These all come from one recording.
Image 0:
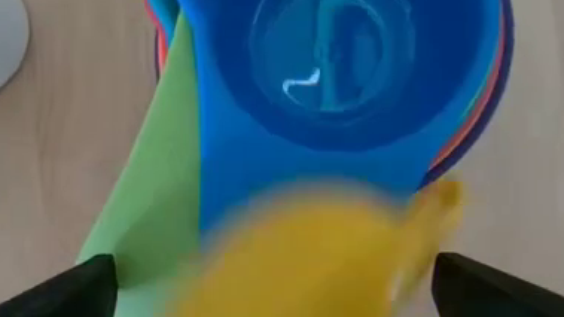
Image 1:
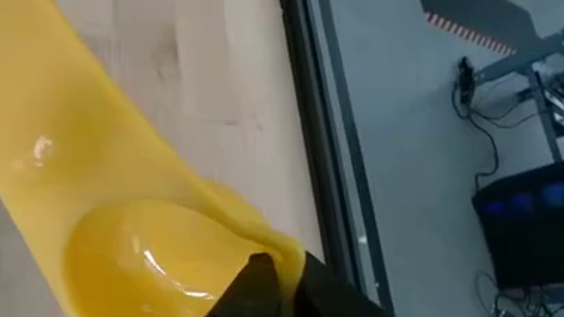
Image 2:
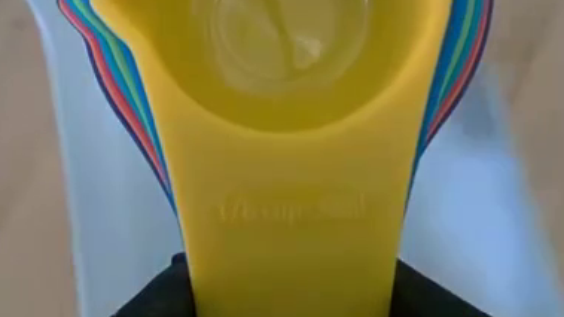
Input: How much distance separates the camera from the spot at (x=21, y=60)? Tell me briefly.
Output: Estimated at 0.246 meters.
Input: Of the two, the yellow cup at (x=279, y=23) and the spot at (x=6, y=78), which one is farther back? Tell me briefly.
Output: The spot at (x=6, y=78) is the farther one.
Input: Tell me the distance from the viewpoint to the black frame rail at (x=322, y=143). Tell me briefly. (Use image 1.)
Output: Roughly 0.393 meters.
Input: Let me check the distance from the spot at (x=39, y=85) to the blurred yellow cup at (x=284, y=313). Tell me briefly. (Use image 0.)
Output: 0.143 meters
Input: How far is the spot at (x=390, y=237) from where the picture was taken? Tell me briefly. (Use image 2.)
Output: Around 0.079 meters.
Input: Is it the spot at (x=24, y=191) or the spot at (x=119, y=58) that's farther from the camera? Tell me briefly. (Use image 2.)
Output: The spot at (x=24, y=191) sits farther back.
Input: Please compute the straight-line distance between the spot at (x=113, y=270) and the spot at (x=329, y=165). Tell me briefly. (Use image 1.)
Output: Best guess: 0.284 meters.
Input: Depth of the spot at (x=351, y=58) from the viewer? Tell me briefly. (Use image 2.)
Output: The depth is 0.081 meters.
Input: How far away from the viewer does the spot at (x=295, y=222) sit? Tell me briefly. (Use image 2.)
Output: 0.078 meters, roughly.
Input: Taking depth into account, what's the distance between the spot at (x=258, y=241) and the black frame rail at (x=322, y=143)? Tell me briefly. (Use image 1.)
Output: Roughly 0.289 meters.
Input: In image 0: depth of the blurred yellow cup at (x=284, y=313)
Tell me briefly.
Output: 0.088 meters or so.
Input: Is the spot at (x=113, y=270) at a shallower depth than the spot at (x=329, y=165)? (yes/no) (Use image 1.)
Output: yes
